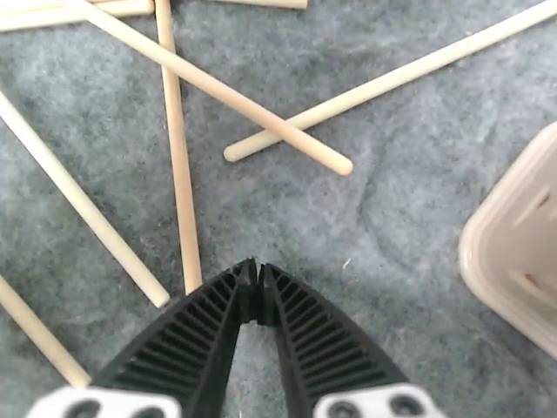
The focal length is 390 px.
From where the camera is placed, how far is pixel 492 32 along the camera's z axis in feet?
0.461

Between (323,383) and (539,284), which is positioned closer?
(323,383)

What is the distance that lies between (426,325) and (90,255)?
0.117m

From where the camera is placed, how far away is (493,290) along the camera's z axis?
13.0cm

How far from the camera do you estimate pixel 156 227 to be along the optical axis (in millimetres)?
140

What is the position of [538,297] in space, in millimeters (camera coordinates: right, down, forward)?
(85, 30, 128)

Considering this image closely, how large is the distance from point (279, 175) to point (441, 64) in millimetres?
70

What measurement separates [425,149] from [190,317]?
96mm

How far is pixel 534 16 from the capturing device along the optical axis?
0.140 metres

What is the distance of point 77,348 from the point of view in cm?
13.5

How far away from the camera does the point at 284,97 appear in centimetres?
14.5

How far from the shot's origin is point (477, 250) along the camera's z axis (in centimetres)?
13.1

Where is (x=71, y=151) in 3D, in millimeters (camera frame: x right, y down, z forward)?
(-75, -20, 147)

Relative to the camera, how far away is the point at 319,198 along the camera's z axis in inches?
5.44

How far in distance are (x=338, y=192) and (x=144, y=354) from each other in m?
0.081

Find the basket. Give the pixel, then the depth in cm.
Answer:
(522,253), 13.0 cm

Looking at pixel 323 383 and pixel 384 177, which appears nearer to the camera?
pixel 323 383
